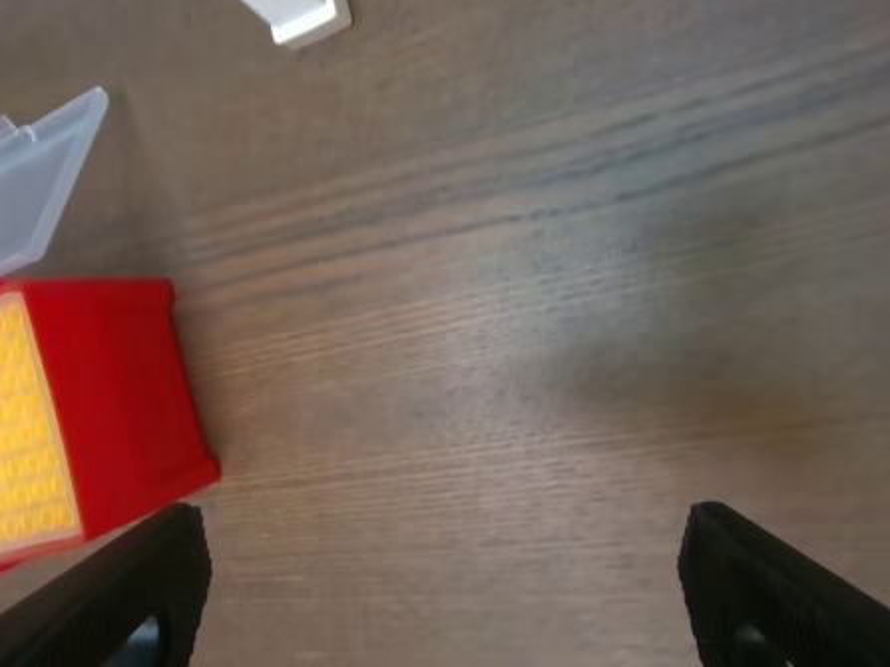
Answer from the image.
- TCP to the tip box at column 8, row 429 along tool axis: 92 mm.
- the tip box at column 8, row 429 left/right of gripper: Left.
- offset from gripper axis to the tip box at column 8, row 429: Left 144 mm; down 60 mm.
